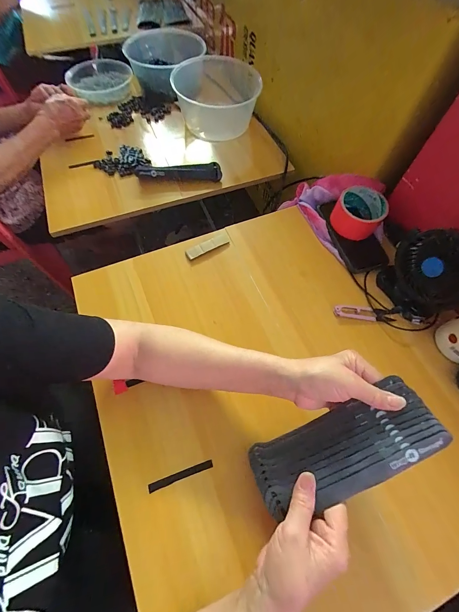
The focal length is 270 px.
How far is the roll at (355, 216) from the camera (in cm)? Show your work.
Endpoints: (374, 189), (342, 237)
Physical span ≈ 10.5 cm
Apparent span = √((374 - 342)² + (237 - 189)²) = 58 px
Distance = focal length × physical span / apparent span = 270 × 10.5 / 58 = 48.9 cm
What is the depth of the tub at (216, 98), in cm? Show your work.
Endpoints: (171, 84), (262, 84)
Physical span ≈ 25.7 cm
Apparent span = 262 - 171 = 91 px
Distance = focal length × physical span / apparent span = 270 × 25.7 / 91 = 76.3 cm
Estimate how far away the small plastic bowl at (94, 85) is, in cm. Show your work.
Endpoints: (64, 79), (132, 79)
Physical span ≈ 19.5 cm
Apparent span = 132 - 64 = 68 px
Distance = focal length × physical span / apparent span = 270 × 19.5 / 68 = 77.4 cm
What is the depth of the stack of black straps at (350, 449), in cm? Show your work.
Endpoints: (260, 493), (428, 408)
Physical span ≈ 20.7 cm
Apparent span = √((428 - 260)² + (493 - 408)²) = 188 px
Distance = focal length × physical span / apparent span = 270 × 20.7 / 188 = 29.7 cm
